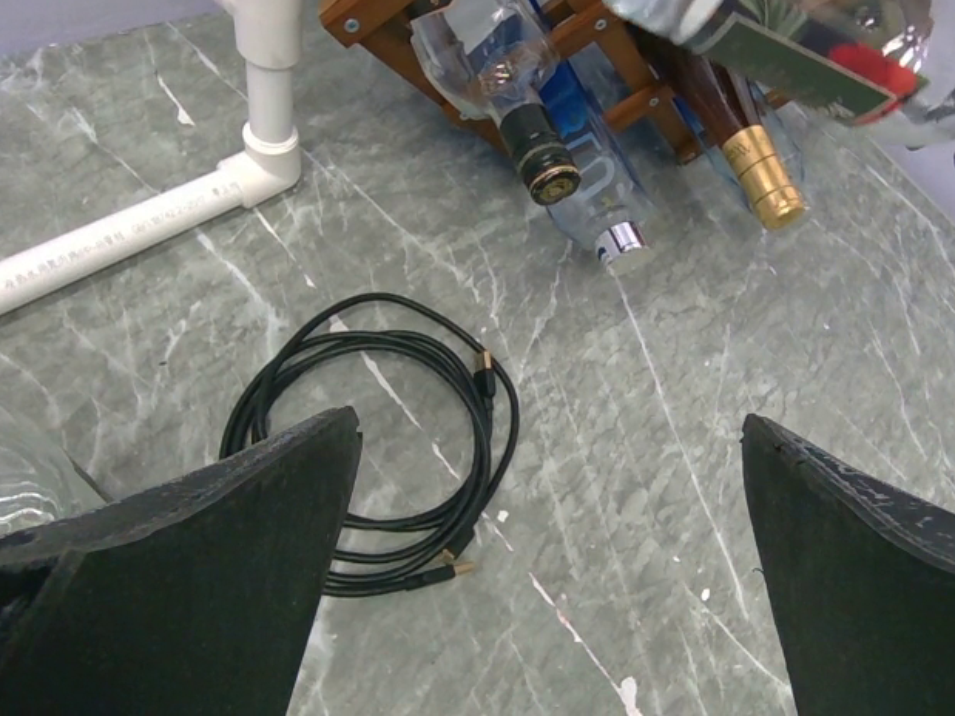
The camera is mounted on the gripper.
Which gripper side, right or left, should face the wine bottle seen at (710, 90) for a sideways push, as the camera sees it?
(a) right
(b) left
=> (a)
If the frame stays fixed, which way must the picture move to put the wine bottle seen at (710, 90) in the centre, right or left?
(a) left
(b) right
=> (a)
